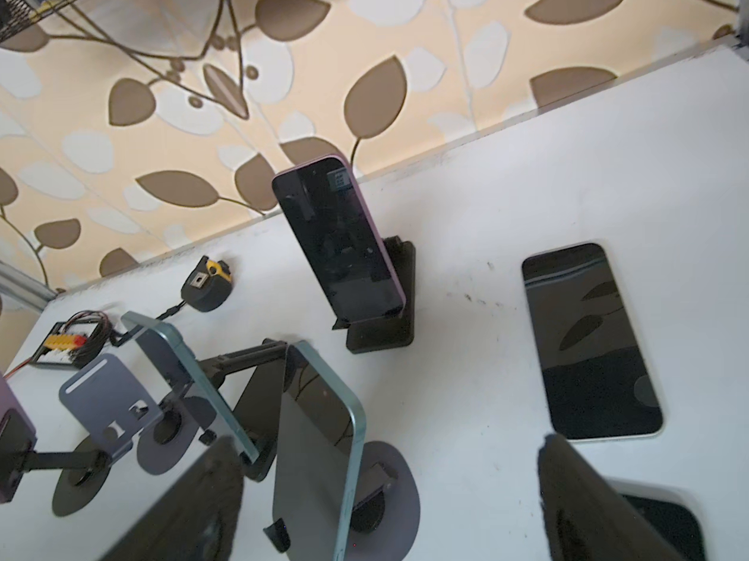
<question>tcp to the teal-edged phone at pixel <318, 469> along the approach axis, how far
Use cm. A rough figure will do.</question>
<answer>8</answer>
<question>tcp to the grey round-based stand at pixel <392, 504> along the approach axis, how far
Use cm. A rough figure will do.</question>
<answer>12</answer>
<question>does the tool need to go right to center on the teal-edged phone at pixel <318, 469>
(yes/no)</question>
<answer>No.</answer>
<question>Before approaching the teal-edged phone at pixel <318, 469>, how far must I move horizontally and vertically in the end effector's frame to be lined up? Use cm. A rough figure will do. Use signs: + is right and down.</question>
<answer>-4, 13</answer>
